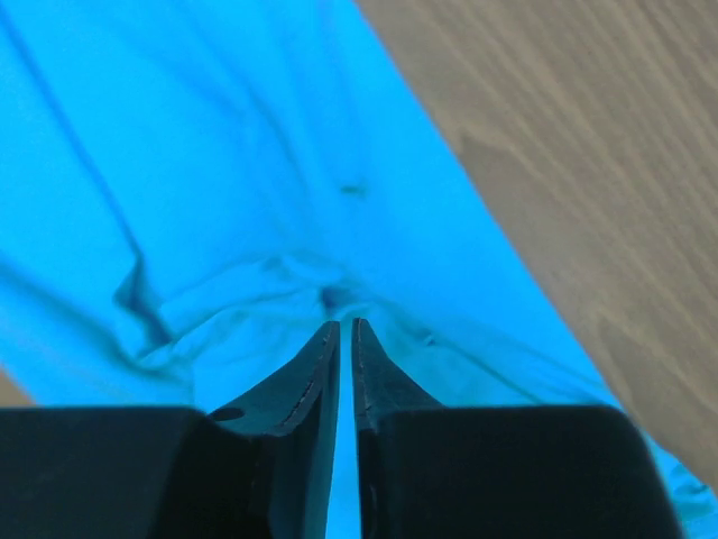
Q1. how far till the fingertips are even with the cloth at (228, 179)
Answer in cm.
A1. Around 8.3 cm.

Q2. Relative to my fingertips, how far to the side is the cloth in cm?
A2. 5.5 cm to the left.

